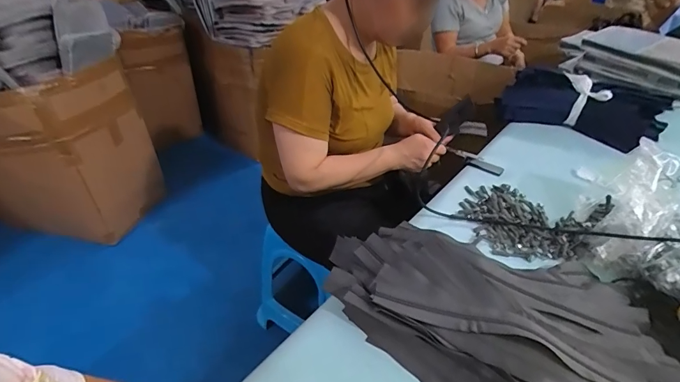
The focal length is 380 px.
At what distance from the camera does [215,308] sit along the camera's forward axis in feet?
5.044

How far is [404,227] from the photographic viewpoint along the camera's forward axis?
61.2 centimetres

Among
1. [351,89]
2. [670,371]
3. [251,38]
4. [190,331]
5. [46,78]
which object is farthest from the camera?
[251,38]

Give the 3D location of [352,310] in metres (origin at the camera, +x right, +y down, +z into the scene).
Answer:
(0.015, 0.149, 0.475)

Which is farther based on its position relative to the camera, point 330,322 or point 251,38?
point 251,38

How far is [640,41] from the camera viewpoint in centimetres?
109.3

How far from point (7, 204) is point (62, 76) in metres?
0.613

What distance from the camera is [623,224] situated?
55.0cm

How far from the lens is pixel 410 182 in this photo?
99.0cm

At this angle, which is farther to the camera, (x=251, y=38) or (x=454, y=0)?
(x=251, y=38)

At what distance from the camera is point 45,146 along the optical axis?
1.274m

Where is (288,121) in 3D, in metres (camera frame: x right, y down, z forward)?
(-0.101, -0.139, 0.740)

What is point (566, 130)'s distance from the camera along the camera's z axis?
3.121ft

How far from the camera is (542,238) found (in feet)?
1.960

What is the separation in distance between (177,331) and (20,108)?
969 mm

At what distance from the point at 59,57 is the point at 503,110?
1.411 meters

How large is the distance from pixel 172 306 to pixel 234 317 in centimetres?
25.4

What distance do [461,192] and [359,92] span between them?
0.329 m

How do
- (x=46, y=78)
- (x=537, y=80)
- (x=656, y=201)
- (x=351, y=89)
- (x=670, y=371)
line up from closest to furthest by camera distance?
(x=670, y=371)
(x=656, y=201)
(x=351, y=89)
(x=537, y=80)
(x=46, y=78)

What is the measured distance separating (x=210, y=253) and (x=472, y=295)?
4.437 ft

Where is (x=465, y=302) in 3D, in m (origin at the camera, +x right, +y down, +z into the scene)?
(0.148, 0.131, 0.445)

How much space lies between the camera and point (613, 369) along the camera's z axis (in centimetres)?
39.4
